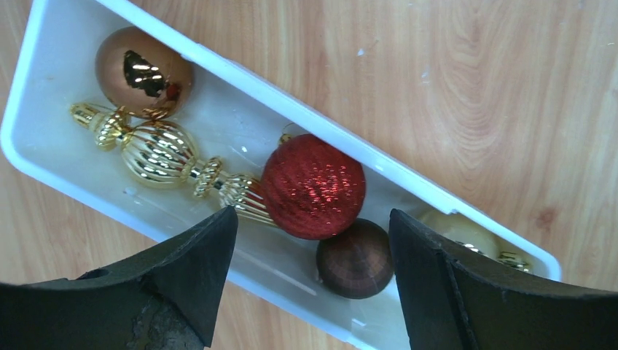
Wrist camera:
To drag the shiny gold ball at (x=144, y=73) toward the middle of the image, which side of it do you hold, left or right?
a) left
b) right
b)
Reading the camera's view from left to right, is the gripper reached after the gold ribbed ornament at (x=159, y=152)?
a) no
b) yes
b)
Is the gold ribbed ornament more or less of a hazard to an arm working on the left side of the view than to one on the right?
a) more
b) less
a)
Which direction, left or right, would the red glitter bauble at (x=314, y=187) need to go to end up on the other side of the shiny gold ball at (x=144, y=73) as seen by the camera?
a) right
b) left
b)
